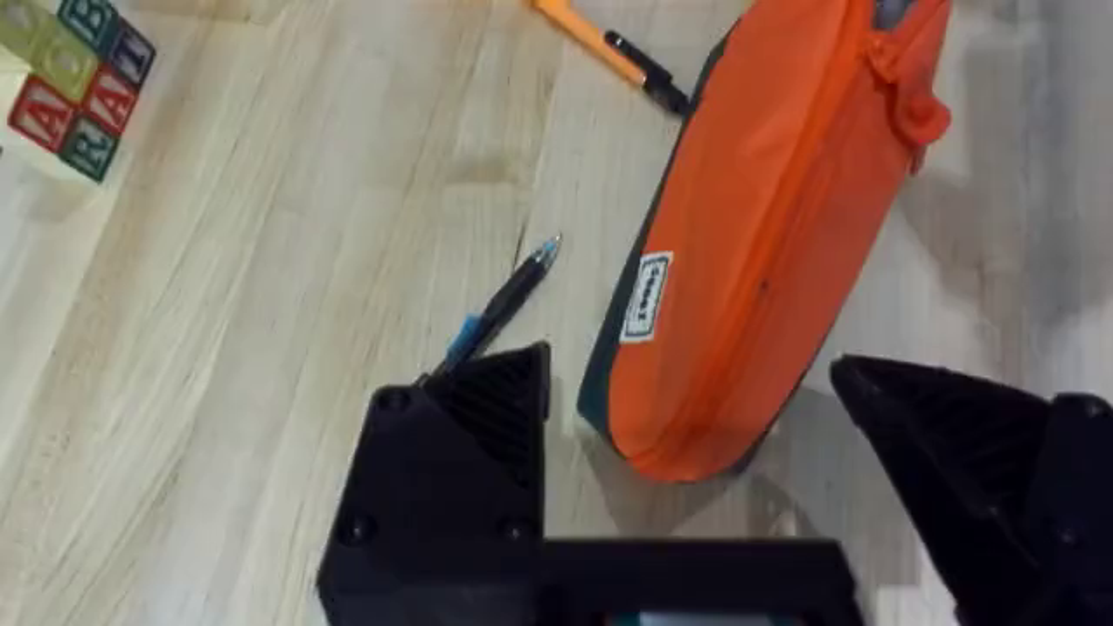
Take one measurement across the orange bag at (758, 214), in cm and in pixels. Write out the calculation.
Real span ≈ 8.6 cm
Endpoints: (670, 163), (859, 272)
Span in the image = sqrt((859 - 670)^2 + (272 - 163)^2) = 218 px
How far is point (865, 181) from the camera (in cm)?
23.0
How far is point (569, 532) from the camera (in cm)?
26.9
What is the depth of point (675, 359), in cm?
21.5
